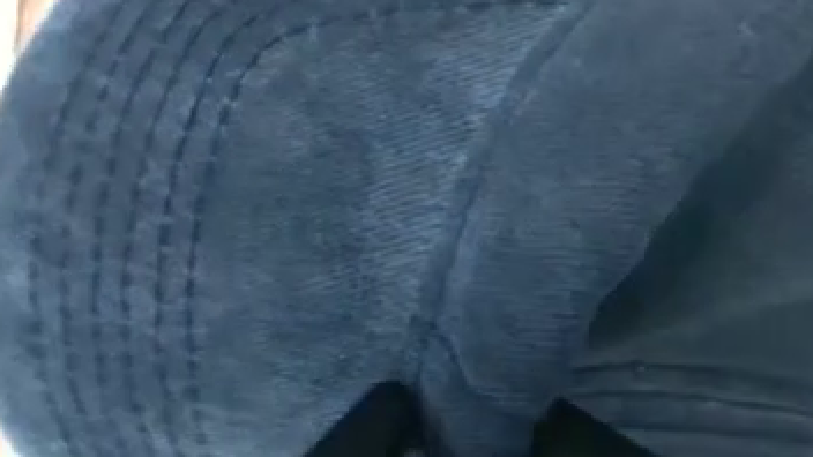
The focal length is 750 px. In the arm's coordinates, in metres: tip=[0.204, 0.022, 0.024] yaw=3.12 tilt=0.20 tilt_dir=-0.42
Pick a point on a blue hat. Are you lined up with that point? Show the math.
Blue hat: at (453, 411)
Going straight down, the gripper lands at: (461, 421)
Offset right in the picture: about 0.001 m
Offset up in the picture: about 0.008 m
Picture right, in the arm's axes = (cos(yaw), sin(yaw)) = (cos(3.12), sin(3.12)) = (-1.000, 0.022)
Picture up, in the arm's axes = (-sin(yaw), cos(yaw)) = (-0.022, -1.000)
Move = offset right * picture right + offset up * picture up = 0.001 * (-1.000, 0.022) + 0.008 * (-0.022, -1.000) = (-0.001, -0.008) m
New position = tip + move = (0.204, 0.022) + (-0.001, -0.008) = (0.203, 0.014) m
Length of the move = sqrt((-0.001)^2 + (-0.008)^2) = 0.008 m
Lined up (within 0.02 m)? 0.008 < 0.02, so yes
